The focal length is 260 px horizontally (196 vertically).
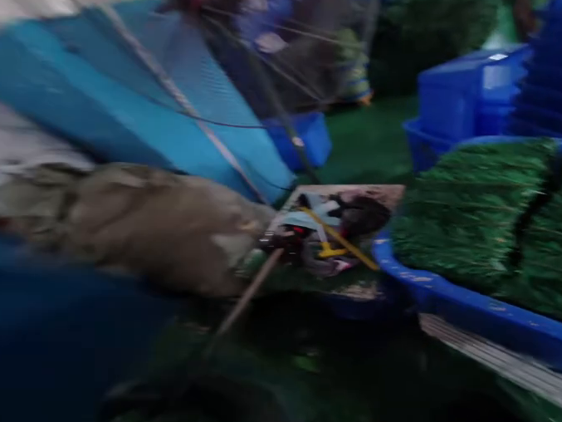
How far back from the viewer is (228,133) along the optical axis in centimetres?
132.3

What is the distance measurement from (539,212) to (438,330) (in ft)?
2.197

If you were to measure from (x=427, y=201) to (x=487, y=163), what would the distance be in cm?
11.4

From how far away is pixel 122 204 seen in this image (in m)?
1.020

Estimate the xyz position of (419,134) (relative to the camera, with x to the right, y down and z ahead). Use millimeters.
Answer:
(638, -473, 1125)

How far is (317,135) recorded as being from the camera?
1.882m

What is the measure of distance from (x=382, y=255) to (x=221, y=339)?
317mm

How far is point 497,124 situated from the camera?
3.796 ft

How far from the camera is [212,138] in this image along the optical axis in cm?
132.4

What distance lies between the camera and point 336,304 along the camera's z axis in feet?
2.812

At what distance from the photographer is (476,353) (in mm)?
647

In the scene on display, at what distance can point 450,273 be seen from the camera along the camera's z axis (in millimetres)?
311

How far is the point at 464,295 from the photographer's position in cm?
27.0

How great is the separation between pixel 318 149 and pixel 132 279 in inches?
57.80

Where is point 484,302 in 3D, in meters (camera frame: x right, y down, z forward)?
(0.236, 0.143, 0.254)

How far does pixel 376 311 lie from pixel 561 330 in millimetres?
659

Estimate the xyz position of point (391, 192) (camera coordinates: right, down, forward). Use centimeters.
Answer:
(33.0, -7.6, 73.2)

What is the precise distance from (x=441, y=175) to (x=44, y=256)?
1200 mm
